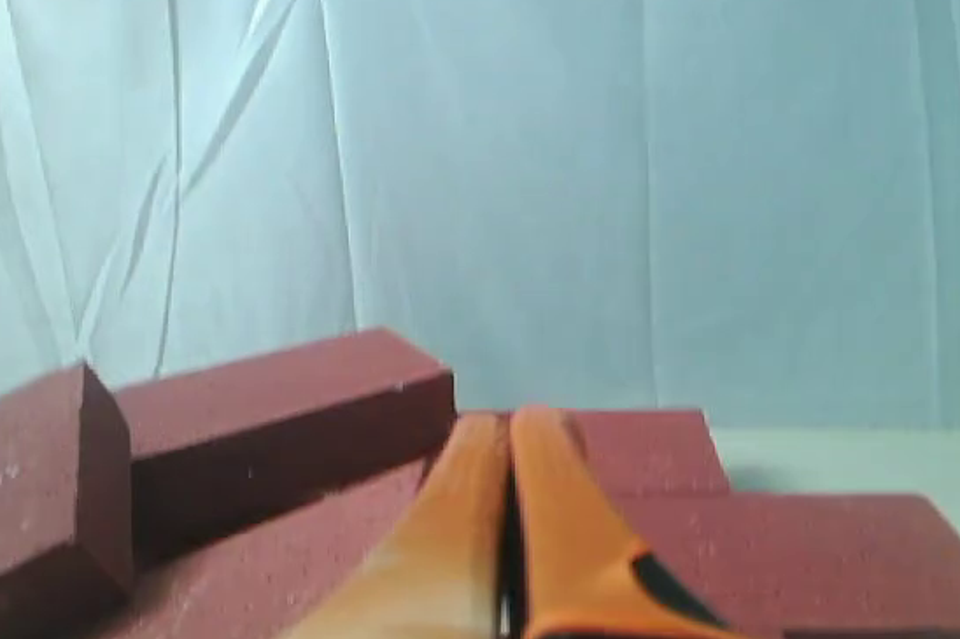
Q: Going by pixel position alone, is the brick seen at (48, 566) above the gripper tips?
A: No.
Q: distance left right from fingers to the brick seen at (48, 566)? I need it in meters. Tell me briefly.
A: 0.188 meters left, approximately.
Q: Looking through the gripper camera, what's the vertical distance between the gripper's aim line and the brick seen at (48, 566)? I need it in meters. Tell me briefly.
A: About 0.174 meters down.
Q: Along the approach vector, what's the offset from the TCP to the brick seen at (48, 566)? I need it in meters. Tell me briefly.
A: Approximately 0.186 meters.
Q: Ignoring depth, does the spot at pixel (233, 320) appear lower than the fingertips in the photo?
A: No.
